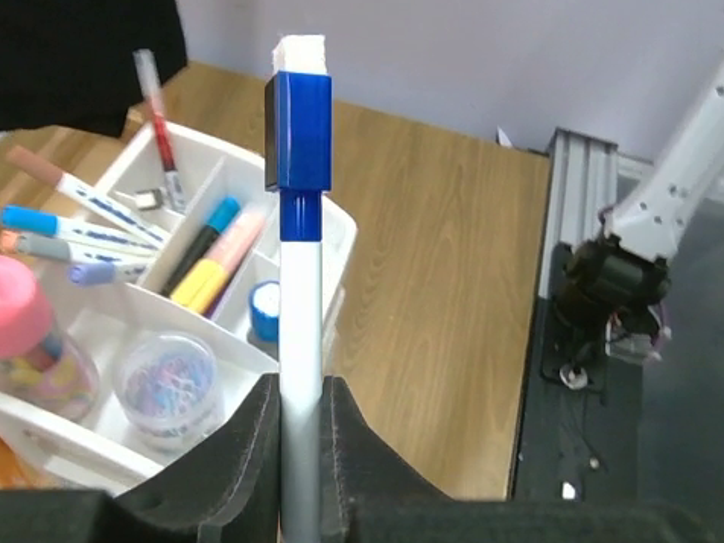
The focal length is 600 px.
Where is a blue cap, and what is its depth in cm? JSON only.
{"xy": [262, 314], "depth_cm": 35.5}
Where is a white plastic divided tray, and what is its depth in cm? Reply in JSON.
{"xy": [93, 452], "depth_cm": 31.8}
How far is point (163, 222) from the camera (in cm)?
40.7
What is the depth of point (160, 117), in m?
0.422
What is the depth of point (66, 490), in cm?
3.9
